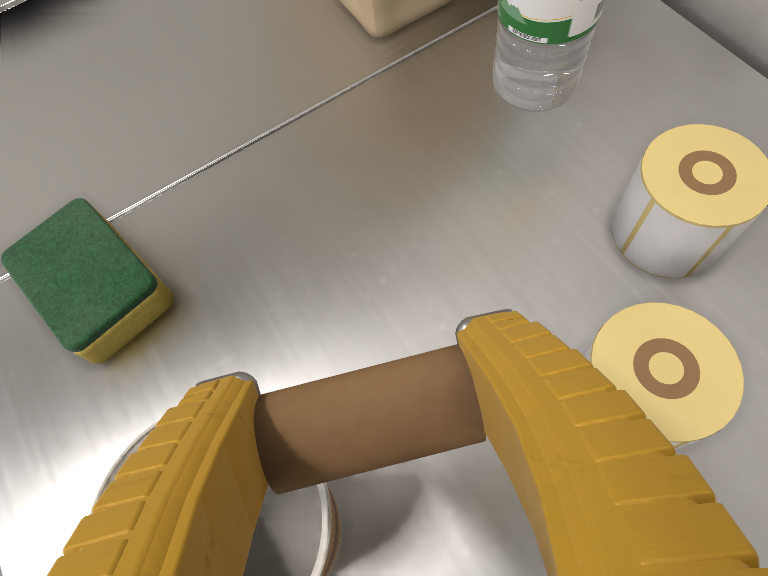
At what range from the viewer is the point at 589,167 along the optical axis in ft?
1.242

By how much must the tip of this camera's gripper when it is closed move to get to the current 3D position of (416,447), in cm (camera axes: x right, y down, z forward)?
(1.5, 1.3, -1.3)

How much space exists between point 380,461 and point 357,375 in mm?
24

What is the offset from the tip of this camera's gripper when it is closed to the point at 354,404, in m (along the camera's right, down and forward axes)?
(-0.002, 0.001, -0.014)

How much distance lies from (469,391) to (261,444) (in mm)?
58

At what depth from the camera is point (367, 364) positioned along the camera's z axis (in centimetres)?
33.5

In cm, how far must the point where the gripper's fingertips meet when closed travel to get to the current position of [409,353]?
17.2

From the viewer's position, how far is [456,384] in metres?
0.151

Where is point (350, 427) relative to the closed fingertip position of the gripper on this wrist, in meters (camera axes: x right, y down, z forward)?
(-0.003, 0.006, -0.015)

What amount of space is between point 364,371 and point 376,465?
2.6 centimetres

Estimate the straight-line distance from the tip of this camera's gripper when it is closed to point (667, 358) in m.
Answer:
0.165

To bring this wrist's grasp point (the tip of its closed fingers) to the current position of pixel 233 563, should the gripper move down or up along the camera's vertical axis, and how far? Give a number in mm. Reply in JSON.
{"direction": "down", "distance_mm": 27}

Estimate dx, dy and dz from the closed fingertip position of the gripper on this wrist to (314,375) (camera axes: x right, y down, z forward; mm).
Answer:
(-36, 22, 170)

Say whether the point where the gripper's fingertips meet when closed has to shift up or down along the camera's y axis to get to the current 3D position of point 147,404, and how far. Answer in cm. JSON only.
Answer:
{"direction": "down", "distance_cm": 4.0}

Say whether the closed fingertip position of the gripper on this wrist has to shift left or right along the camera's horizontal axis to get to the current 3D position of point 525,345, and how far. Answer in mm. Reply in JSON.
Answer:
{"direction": "right", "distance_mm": 39}

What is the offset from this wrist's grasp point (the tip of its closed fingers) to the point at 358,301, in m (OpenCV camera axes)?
(-0.010, -0.022, 0.188)

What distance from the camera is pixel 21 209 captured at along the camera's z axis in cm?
41.2

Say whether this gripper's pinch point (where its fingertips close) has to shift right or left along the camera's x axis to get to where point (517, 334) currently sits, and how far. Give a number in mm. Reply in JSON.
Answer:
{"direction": "right", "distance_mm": 39}

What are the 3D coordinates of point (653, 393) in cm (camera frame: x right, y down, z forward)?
(12.2, 4.8, 25.2)

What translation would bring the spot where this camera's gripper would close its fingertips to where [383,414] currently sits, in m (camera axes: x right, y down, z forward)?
(0.006, 0.003, -0.015)
